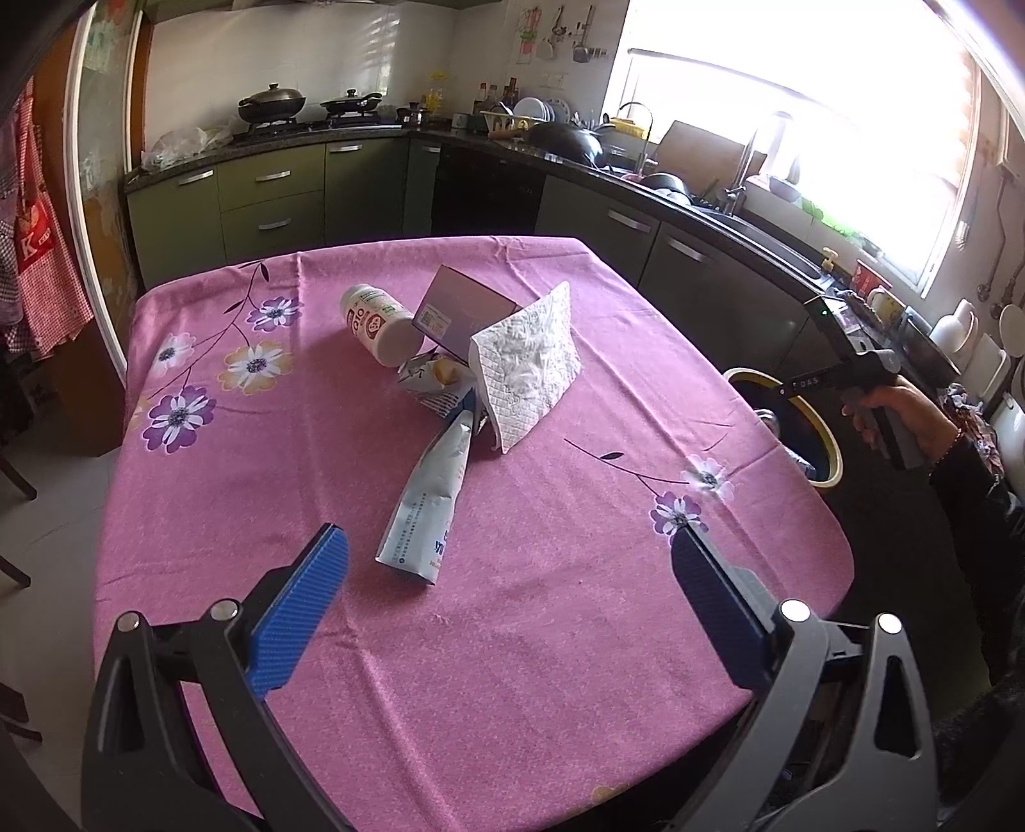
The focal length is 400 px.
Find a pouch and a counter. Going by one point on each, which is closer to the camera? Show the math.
Pouch: pixel (430, 506), depth ≈ 20.7 cm
Counter: pixel (416, 134), depth ≈ 134.1 cm
Depths: 20.7 < 134.1
Closer to the camera: pouch
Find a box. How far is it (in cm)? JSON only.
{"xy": [465, 314], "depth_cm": 26.7}
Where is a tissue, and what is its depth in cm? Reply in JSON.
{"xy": [532, 359], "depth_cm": 27.0}
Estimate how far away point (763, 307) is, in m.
0.679
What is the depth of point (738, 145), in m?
0.882
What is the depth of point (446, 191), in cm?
134.5
